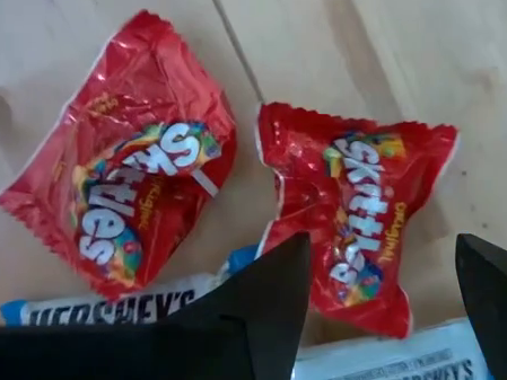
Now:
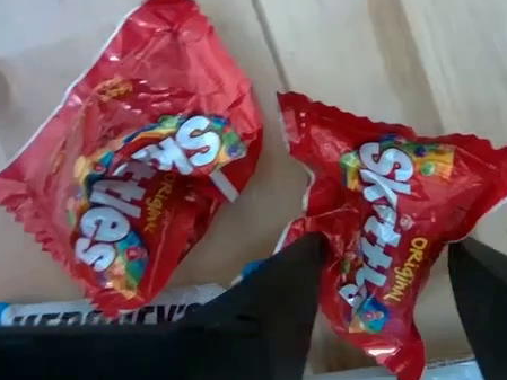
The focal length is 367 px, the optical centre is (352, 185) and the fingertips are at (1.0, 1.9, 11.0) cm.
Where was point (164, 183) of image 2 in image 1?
[153, 184]
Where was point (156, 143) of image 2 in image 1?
[143, 150]
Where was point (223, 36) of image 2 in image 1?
[195, 51]
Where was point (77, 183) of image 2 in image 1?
[76, 189]
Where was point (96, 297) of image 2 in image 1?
[100, 287]
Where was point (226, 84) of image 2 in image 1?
[200, 93]
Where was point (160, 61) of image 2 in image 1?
[142, 77]
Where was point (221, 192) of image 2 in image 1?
[204, 188]
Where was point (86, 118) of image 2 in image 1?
[79, 133]
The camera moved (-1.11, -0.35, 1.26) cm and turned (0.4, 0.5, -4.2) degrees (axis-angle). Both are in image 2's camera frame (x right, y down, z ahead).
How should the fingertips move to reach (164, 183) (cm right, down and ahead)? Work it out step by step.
Same point in image 1: (153, 184)
Lens distortion: small
With the camera's turn undone = (153, 184) rotated by (-0.4, -0.5, 4.2) degrees = (149, 172)
Parallax in x = 149 - 164 = -15 px
Pixels from centre = 149 - 352 = -203 px
Depth = (focal length * move right - pixels from centre * move ahead) / parallax = (367 * (-1.11) - (-203) * 1.26) / (-15) = (-407.37 - (-255.78)) / (-15) = -151.59 / (-15) = 10.1 cm
Right of the camera = (x - centre x) * depth / focal length = (164 - 352) * 10.1 / 367 = -5.2 cm
Down from the camera = (y - centre y) * depth / focal length = (183 - 185) * 10.1 / 367 = -0.1 cm
From the fingertips = (right, down, depth) - fingertips = (-5.2, -0.1, 10.1) - (1.0, 1.9, 11.0) = (-6.2, -2.0, -0.9) cm
If I closed now, would that point be between the fingertips? no
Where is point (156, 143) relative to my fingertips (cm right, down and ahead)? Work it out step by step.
Same point in image 1: (143, 150)
Lens distortion: small
With the camera's turn undone = (143, 150) rotated by (-0.4, -0.5, 4.2) degrees = (142, 137)
Parallax in x = 142 - 156 = -14 px
Pixels from centre = 142 - 352 = -210 px
Depth = (focal length * move right - pixels from centre * move ahead) / parallax = (367 * (-1.11) - (-210) * 1.26) / (-14) = (-407.37 - (-264.6)) / (-14) = -142.77 / (-14) = 10.2 cm
Right of the camera = (x - centre x) * depth / focal length = (156 - 352) * 10.2 / 367 = -5.4 cm
Down from the camera = (y - centre y) * depth / focal length = (143 - 185) * 10.2 / 367 = -1.2 cm
From the fingertips = (right, down, depth) - fingertips = (-5.4, -1.2, 10.2) - (1.0, 1.9, 11.0) = (-6.4, -3.1, -0.8) cm
If I closed now, would that point be between the fingertips? no
